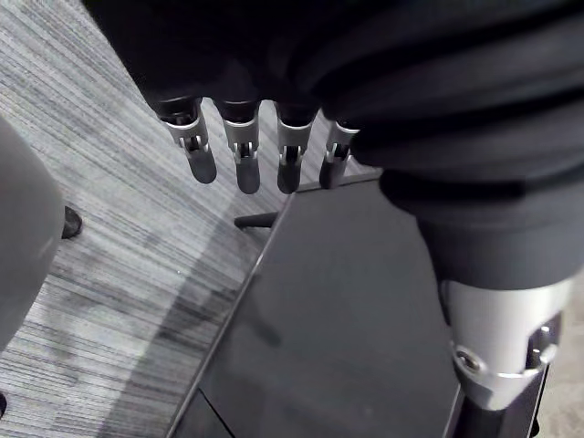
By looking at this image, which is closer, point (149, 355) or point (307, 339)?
point (307, 339)

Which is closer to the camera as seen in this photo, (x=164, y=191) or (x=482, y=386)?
(x=482, y=386)

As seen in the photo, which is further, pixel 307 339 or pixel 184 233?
pixel 184 233

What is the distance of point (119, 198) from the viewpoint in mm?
568

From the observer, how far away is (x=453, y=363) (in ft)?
0.296

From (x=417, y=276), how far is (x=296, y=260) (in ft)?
0.654

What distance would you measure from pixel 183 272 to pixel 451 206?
0.696 meters

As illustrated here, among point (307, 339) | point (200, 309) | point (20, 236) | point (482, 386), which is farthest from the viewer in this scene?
point (200, 309)

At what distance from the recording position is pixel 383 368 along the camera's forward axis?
253mm

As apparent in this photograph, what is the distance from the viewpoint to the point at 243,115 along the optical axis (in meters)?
0.131

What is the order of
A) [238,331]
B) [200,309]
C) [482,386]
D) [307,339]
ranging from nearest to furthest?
[482,386] → [307,339] → [238,331] → [200,309]

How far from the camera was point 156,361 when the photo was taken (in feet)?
2.129

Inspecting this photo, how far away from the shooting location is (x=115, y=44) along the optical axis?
67 mm

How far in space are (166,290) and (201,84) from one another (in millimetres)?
663

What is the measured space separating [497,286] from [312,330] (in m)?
0.296

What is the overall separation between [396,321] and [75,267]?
1.943ft

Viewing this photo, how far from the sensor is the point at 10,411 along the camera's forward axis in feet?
1.599

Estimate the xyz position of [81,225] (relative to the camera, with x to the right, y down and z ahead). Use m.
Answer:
(-0.422, -0.003, 0.532)

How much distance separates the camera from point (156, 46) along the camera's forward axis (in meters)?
0.067

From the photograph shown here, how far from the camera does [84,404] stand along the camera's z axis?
56.5cm

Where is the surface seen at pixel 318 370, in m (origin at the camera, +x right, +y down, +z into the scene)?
(0.019, 0.156, 0.300)

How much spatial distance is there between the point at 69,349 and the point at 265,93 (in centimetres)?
69.5

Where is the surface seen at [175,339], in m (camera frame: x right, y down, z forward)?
(-0.304, 0.274, 0.673)
